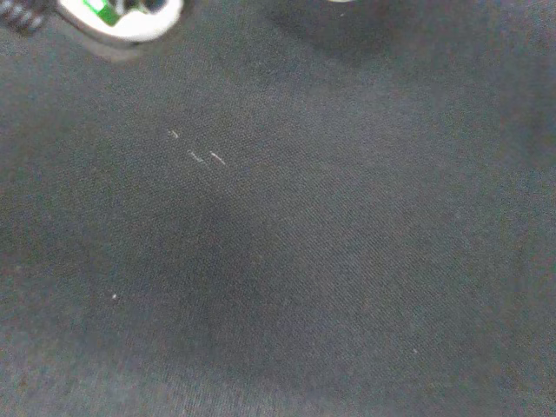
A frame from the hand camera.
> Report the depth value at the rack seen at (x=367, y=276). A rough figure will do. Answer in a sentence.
I don't see the rack anywhere in the frame.
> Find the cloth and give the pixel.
(x=304, y=260)
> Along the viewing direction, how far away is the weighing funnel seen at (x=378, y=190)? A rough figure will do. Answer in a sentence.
I can't spot any weighing funnel.
